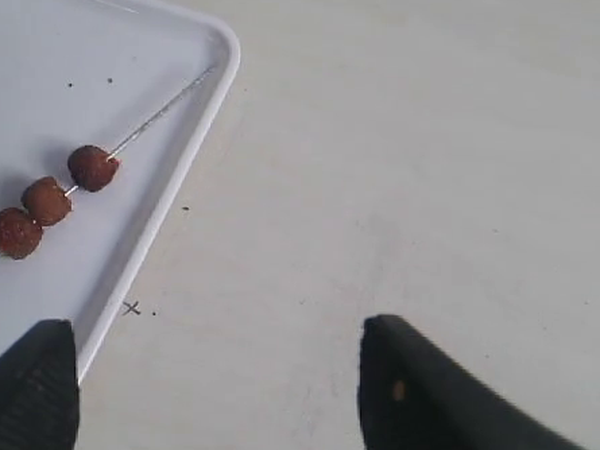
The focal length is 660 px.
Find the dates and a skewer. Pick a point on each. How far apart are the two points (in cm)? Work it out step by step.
Dates: at (47, 201), depth ~ 34.1 cm
Skewer: at (143, 128), depth ~ 38.3 cm
Offset across the image ~ 6.0 cm
Depth offset = 38.3 - 34.1 = 4.2 cm
Total distance = sqrt(offset across the image**2 + depth offset**2) = sqrt(6.0**2 + 4.2**2) = 7.3 cm
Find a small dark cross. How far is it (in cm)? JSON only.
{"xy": [134, 307], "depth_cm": 33.6}
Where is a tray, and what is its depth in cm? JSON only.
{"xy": [12, 26], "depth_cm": 42.2}
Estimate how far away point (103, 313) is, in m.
0.330
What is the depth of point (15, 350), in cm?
10.2
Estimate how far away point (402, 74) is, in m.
0.393
